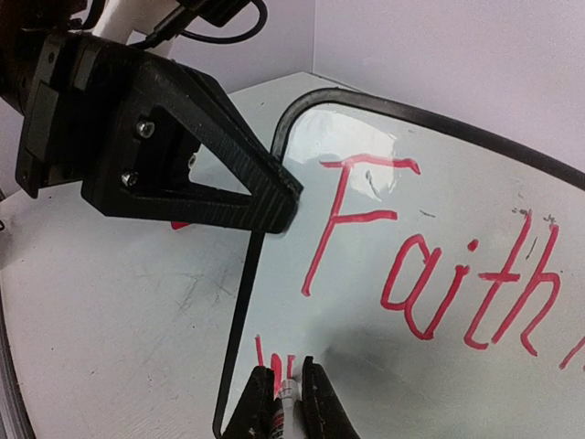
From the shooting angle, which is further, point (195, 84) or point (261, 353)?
point (261, 353)

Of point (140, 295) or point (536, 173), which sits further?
point (140, 295)

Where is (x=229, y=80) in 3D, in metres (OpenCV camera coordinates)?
(-0.112, -0.284, 0.589)

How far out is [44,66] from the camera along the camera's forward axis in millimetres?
80

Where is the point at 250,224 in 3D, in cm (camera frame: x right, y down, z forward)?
(-1.3, 0.1, 11.6)

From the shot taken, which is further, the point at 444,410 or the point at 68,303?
the point at 68,303

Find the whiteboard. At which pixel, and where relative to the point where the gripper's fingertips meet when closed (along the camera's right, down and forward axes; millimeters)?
[456, 366], offset (62, 4, 4)

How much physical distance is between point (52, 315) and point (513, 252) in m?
0.364

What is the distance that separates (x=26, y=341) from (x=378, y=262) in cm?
33.3

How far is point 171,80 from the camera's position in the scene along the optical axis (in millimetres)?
99

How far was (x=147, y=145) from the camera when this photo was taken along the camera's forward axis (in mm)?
111

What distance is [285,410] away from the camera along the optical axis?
7.8cm

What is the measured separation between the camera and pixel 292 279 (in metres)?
0.119

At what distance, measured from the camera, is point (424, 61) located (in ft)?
1.644

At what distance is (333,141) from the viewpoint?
10.4cm

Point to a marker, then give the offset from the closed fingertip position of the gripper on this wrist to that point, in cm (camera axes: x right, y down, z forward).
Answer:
(285,399), offset (-0.2, 0.1, -1.1)

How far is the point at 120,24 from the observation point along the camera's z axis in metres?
0.099

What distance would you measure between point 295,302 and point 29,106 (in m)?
0.128

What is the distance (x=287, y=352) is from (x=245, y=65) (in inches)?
23.76
